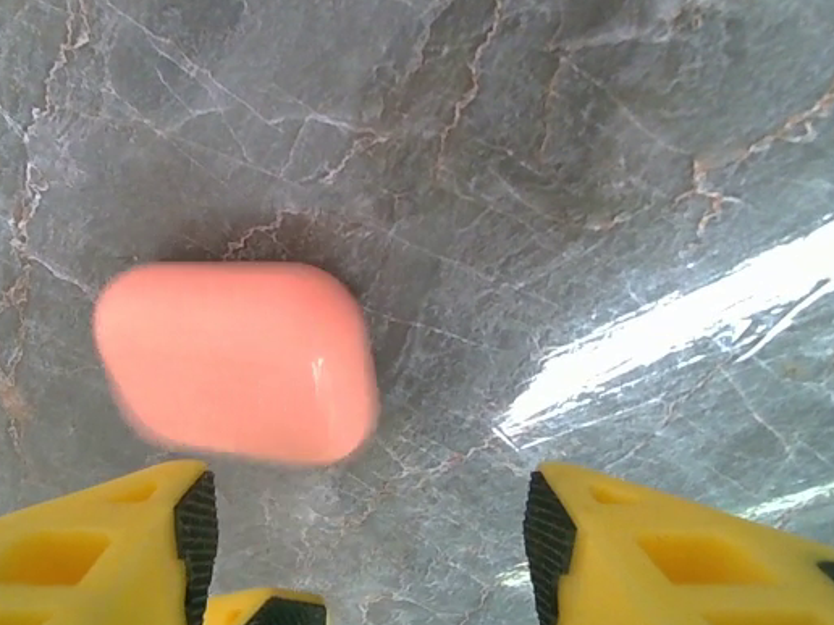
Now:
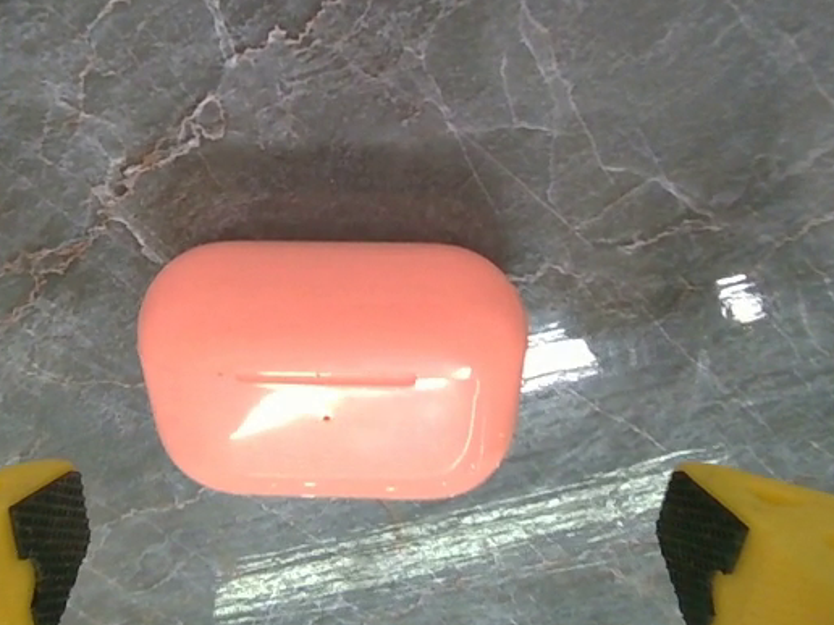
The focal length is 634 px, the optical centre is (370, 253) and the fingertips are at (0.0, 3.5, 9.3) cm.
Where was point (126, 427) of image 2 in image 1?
[111, 396]
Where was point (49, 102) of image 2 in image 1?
out of view
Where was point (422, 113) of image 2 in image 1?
[137, 129]
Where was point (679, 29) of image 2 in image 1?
out of view
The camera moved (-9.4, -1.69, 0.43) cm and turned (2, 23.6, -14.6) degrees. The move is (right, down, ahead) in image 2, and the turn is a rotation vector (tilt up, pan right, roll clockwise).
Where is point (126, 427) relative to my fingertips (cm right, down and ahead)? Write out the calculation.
In image 1: (111, 396)
Lens distortion: small
Without the rotation = (111, 396) rotated by (-2, -23.6, 14.6) degrees = (-331, 337)
Disparity in x = -331 - 126 = -457 px
Pixels from centre = -331 - 370 = -701 px
Depth = (focal length · move right - pixels from centre · move ahead) / disparity = (634 · (-9.4) - (-701) · 0.43) / (-457) = (-5959.6 - (-301.43)) / (-457) = -5658.17 / (-457) = 12.4 cm
Right of the camera = (x - centre x) · depth / focal length = (126 - 370) · 12.4 / 634 = -4.8 cm
Down from the camera = (y - centre y) · depth / focal length = (427 - 253) · 12.4 / 634 = 3.4 cm
From the fingertips = (right, down, depth) - fingertips = (-4.8, 3.4, 12.4) - (0.0, 3.5, 9.3) = (-4.8, -0.1, 3.1) cm
Is that point where the fingertips would close? no
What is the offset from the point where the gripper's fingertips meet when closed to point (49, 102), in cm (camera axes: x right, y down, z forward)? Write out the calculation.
In image 1: out of view, so can't triangulate
Estimated depth ≈ 9.7 cm
Right of the camera = (x - centre x) · depth / focal length = (49 - 370) · 9.7 / 634 = -4.9 cm
Down from the camera = (y - centre y) · depth / focal length = (102 - 253) · 9.7 / 634 = -2.3 cm
From the fingertips = (right, down, depth) - fingertips = (-4.9, -2.3, 9.7) - (0.0, 3.5, 9.3) = (-4.9, -5.8, 0.4) cm
Is that point where the fingertips would close? no
